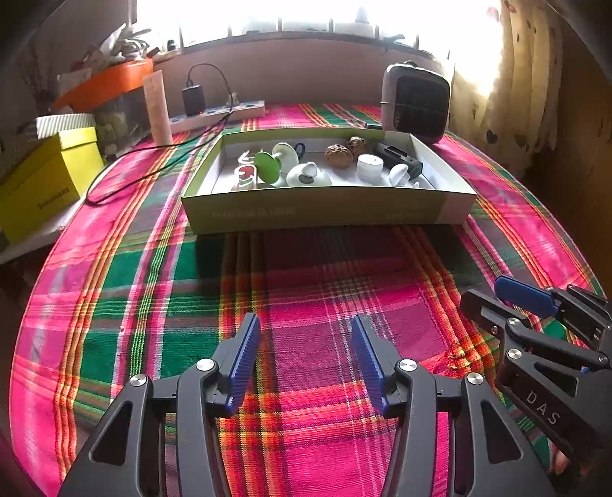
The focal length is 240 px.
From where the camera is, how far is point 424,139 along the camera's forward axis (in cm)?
32.3

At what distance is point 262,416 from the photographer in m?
0.094

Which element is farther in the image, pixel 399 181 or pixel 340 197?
pixel 399 181

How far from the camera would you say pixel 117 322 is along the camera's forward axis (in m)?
0.120

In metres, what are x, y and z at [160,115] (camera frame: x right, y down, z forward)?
(-0.246, -0.243, 0.285)

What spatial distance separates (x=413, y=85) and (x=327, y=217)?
0.292 meters

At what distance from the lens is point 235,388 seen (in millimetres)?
70

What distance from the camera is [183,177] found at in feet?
0.795

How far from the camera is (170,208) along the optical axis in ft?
0.664

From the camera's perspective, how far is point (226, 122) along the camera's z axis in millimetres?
393

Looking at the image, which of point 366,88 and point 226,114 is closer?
point 226,114

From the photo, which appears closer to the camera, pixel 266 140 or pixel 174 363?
pixel 174 363

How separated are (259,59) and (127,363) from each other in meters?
0.690

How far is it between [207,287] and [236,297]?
2.2 cm

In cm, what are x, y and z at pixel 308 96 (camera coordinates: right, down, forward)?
(0.7, -45.4, 54.2)

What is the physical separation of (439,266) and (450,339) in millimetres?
58

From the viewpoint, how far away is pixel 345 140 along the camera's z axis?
0.857 ft

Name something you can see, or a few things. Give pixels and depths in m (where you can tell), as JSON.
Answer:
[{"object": "white spool", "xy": [286, 157], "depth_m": 0.211}, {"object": "yellow lidded box", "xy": [42, 179]}, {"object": "short white cylinder", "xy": [370, 166], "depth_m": 0.218}, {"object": "shallow pale-green cardboard box", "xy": [329, 208], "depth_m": 0.164}, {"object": "white mushroom-shaped knob", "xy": [400, 174], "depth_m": 0.208}, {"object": "grey portable fan heater", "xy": [417, 101], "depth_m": 0.276}]
